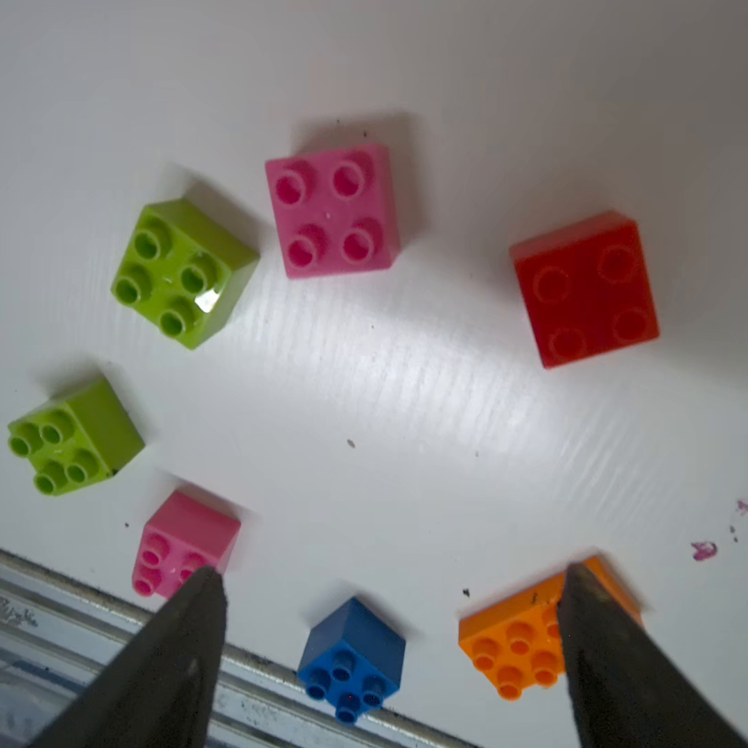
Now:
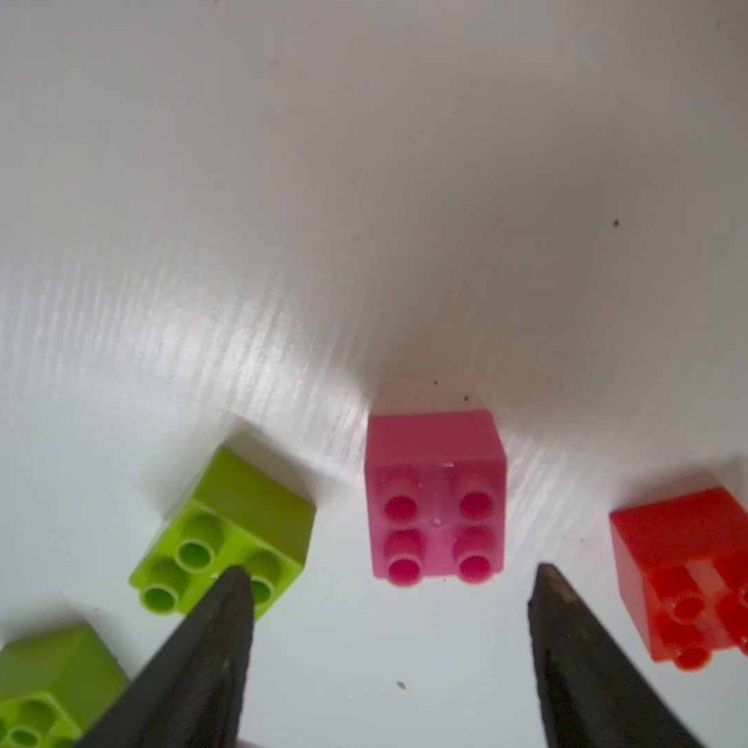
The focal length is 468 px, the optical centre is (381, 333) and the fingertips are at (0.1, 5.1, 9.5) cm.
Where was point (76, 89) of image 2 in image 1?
out of view
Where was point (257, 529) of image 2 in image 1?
[198, 239]
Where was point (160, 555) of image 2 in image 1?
[128, 262]
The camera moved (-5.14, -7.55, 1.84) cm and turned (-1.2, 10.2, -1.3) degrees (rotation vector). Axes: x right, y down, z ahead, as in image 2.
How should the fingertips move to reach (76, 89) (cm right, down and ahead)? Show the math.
In image 1: out of view, so can't triangulate
Estimated depth ≈ 9.7 cm
Right of the camera ≈ -6.4 cm
Down from the camera ≈ -4.7 cm
From the fingertips = (right, down, depth) - fingertips = (-6.4, -4.7, 9.7) - (0.1, 5.1, 9.5) = (-6.5, -9.8, 0.2) cm
Would closing now pinch that exact spot? no
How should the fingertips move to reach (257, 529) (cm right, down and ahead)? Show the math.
In image 1: (198, 239)
Lens distortion: small
Corrected for the turn = (198, 239) rotated by (1.2, -10.2, 1.3) degrees = (95, 214)
Disparity in y = 214 - 529 = -315 px
Pixels from centre = 214 - 333 = -119 px
Depth = (focal length × move down - pixels from centre × move ahead) / disparity = (468 × (-7.55) - (-119) × 1.84) / (-315) = (-3533.4 - (-218.96)) / (-315) = -3314.44 / (-315) = 10.5 cm
Right of the camera ≈ -2.8 cm
Down from the camera ≈ 4.1 cm
From the fingertips = (right, down, depth) - fingertips = (-2.8, 4.1, 10.5) - (0.1, 5.1, 9.5) = (-2.9, -1.0, 1.0) cm
Would closing now pinch that exact spot? maybe
